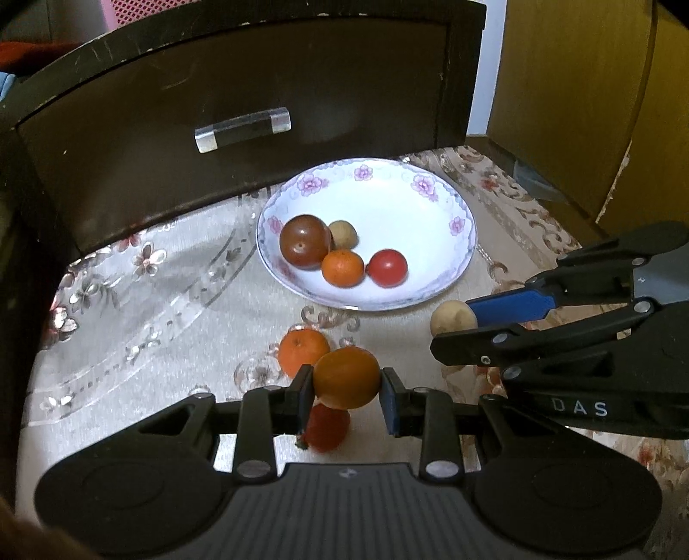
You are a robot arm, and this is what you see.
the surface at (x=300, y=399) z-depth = 11 cm
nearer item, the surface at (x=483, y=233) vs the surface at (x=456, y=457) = the surface at (x=456, y=457)
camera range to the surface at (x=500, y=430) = 7 cm
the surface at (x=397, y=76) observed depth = 27 cm
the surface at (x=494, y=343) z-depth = 13 cm
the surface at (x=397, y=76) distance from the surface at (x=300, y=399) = 32 cm
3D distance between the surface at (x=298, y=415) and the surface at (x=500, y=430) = 6 cm
